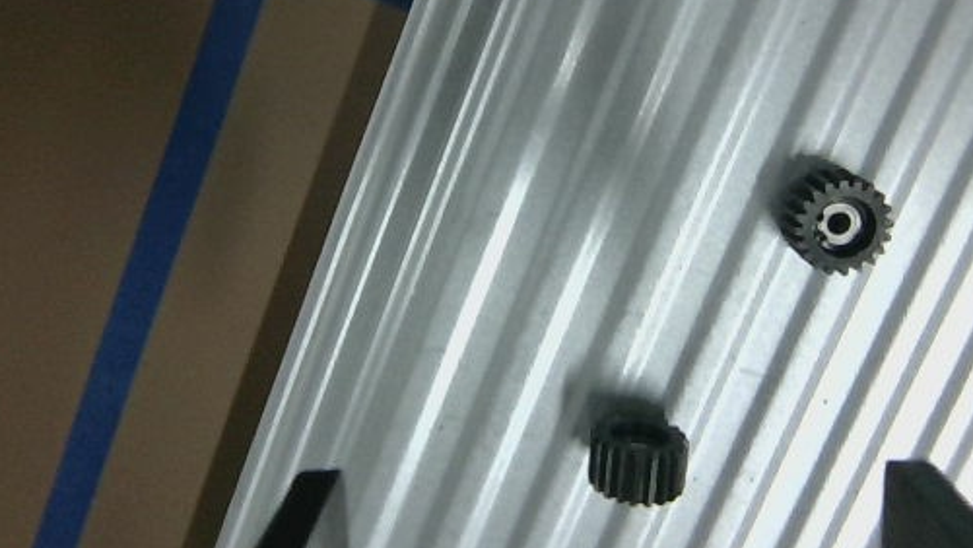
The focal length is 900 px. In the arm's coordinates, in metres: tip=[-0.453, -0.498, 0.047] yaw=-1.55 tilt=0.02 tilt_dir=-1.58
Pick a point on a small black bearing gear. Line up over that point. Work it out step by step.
Small black bearing gear: pixel (834, 218)
Spot straight below the gripper: (588, 386)
Offset right in the picture ~ 0.053 m
Offset up in the picture ~ 0.040 m
Picture right, in the arm's axes = (cos(yaw), sin(yaw)) = (cos(-1.55), sin(-1.55)) = (0.021, -1.000)
Picture up, in the arm's axes = (-sin(yaw), cos(yaw)) = (1.000, 0.021)
Move = offset right * picture right + offset up * picture up = 0.053 * (0.021, -1.000) + 0.040 * (1.000, 0.021) = (0.041, -0.052) m
New position = tip + move = (-0.453, -0.498) + (0.041, -0.052) = (-0.412, -0.550) m
Length of the move = sqrt(0.041**2 + (-0.052)**2) = 0.066 m
Lined up to begin with (within 0.02 m)? 0.066 >= 0.02, so no
